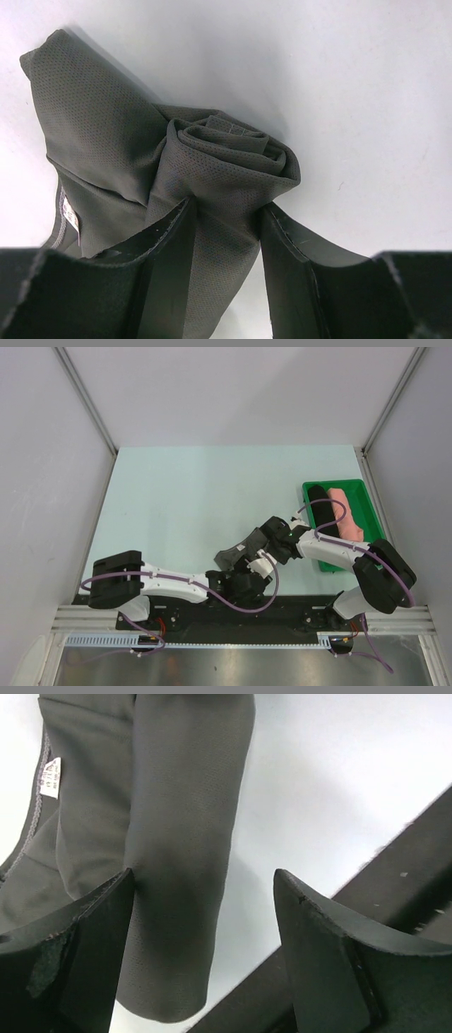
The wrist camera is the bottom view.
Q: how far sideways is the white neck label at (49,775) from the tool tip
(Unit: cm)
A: Best guess: 9.7 cm left.
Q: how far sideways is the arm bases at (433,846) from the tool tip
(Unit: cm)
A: Best guess: 12.7 cm right.
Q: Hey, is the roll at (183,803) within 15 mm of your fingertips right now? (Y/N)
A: N
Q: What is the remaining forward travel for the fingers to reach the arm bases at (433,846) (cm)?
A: Roughly 3.1 cm ahead of the tips.
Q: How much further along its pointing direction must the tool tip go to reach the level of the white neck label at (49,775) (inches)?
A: Around 3.3 in forward.
